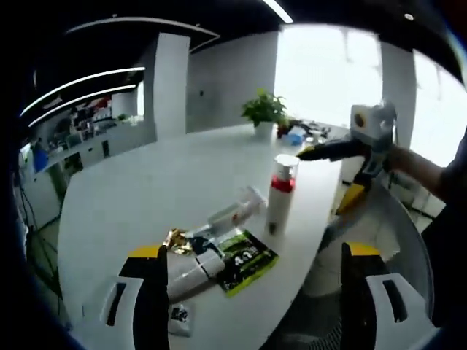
The bottle located at <282, 181> is approximately 3.9 cm in width.
A string stretched from the bottle located at <282, 181> to the potted plant located at <265, 109> would measure 91.1 cm.
From the viewpoint of this photo, the potted plant located at <265, 109> is 100.8 cm away.
